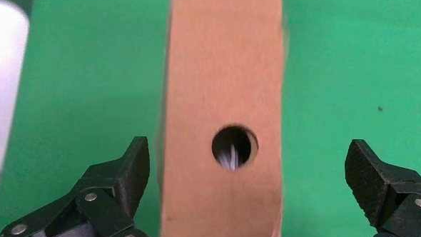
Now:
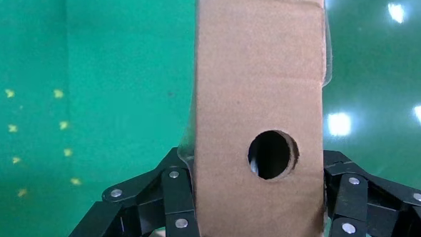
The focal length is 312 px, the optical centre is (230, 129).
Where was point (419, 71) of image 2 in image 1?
out of view
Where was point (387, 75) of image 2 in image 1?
out of view
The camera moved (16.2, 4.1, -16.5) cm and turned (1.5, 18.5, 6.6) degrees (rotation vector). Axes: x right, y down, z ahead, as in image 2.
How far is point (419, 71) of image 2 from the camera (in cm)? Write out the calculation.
Same point in image 1: out of view, so can't triangulate
Estimated depth ≈ 80.9 cm
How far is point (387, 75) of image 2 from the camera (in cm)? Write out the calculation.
Same point in image 1: out of view, so can't triangulate
Estimated depth ≈ 77.7 cm
